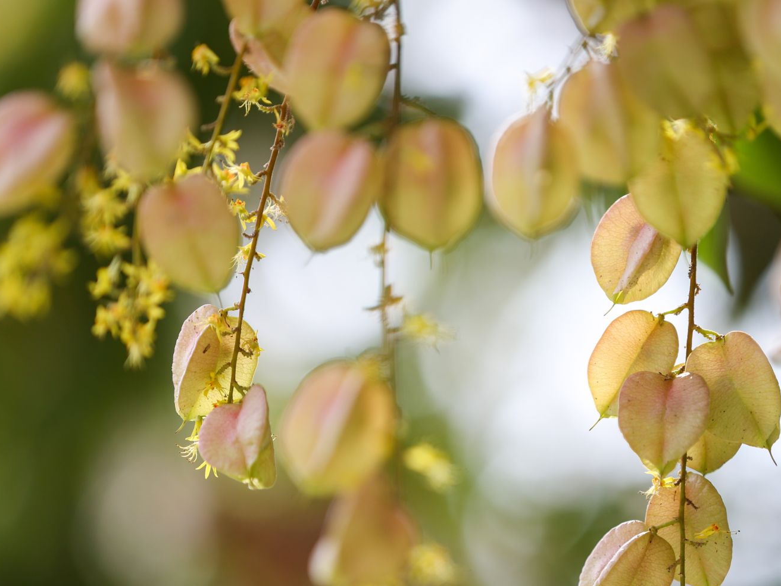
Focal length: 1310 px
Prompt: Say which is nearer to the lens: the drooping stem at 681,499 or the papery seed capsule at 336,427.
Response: papery seed capsule

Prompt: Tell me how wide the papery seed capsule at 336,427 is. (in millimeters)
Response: 34

